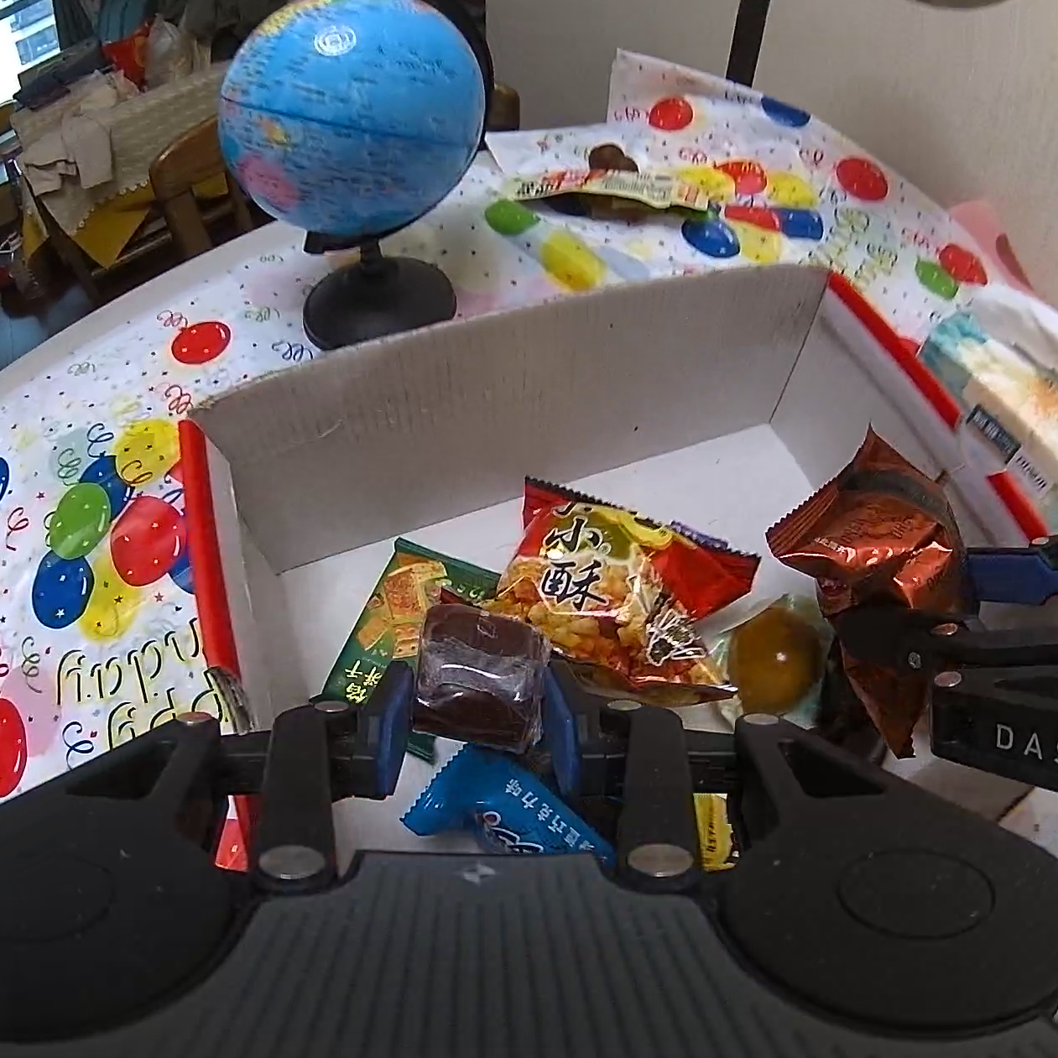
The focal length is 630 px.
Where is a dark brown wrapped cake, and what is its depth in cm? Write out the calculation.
Location: (480, 677)
Opposite edges: (470, 743), (491, 613)
Size in pixels = sqrt((491 - 470)^2 + (743 - 613)^2) = 132 px
Physical size ≈ 3.2 cm
Distance from the camera = focal length * physical size / size in pixels = 630 * 3.2 / 132 = 15.3 cm
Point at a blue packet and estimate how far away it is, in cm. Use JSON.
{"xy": [501, 815], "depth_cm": 18.4}
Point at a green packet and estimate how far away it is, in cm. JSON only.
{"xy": [392, 614], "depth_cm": 25.4}
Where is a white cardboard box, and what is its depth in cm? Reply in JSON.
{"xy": [484, 388], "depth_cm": 23.6}
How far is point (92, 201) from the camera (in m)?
1.35
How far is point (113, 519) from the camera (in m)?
0.30
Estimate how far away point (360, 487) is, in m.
0.26
